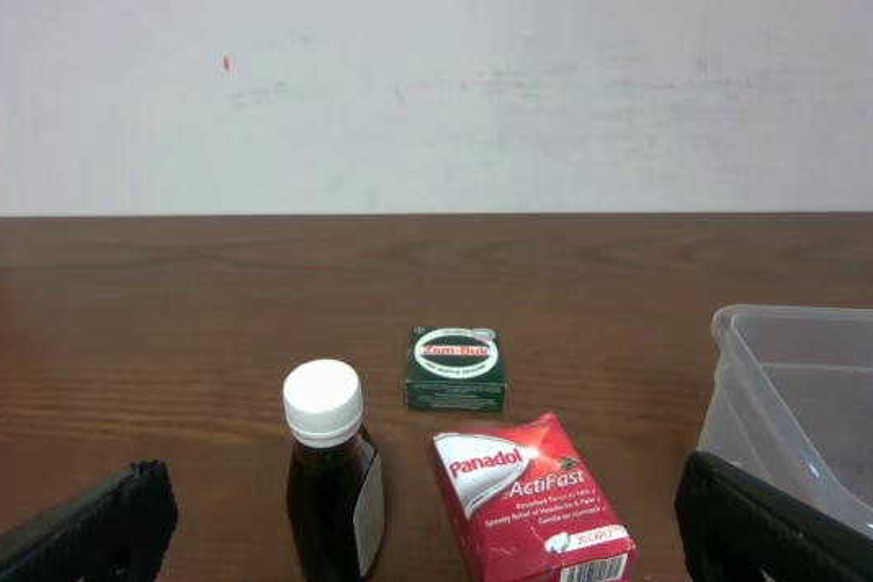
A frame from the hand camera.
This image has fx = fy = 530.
Ignoring sideways offset, the container at pixel (818, 424) is ahead of the fingertips along the approach axis by 15.7 centimeters.
The approach depth from the fingertips to the red Panadol packet at pixel (545, 538) is about 8.8 centimeters.
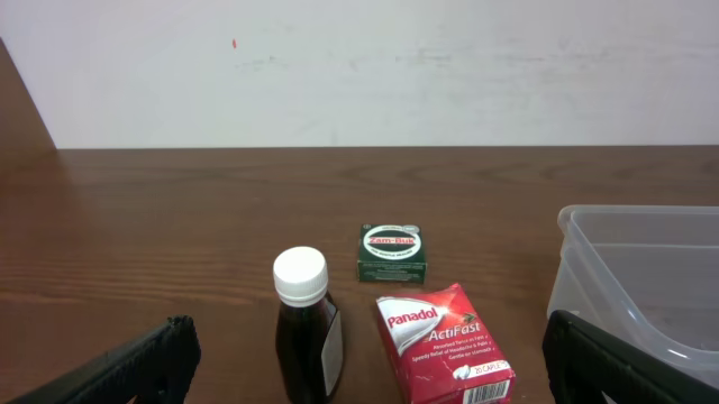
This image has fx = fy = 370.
Ignoring sideways offset, the container at pixel (637, 276) is ahead of the fingertips along the approach axis by 15.5 centimeters.
The approach depth from the fingertips to the red Panadol packet at pixel (453, 369) is about 8.8 centimeters.
